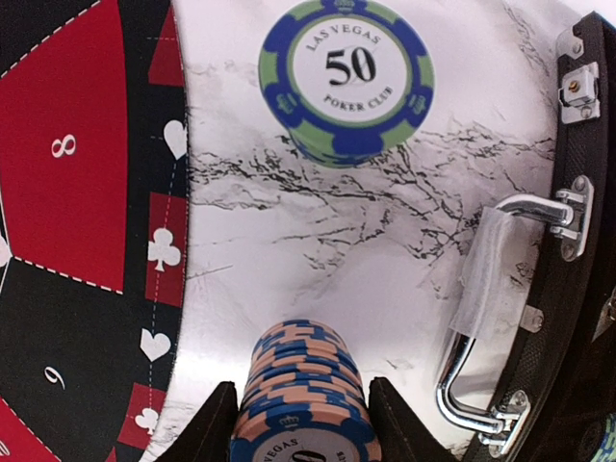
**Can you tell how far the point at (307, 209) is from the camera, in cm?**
Around 12.3 cm.

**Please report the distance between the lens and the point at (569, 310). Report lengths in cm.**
10.1 cm or so.

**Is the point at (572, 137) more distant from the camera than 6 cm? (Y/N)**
Y

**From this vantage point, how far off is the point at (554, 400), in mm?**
97 mm.

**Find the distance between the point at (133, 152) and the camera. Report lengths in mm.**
Looks like 116 mm.

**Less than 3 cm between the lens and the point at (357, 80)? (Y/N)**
N

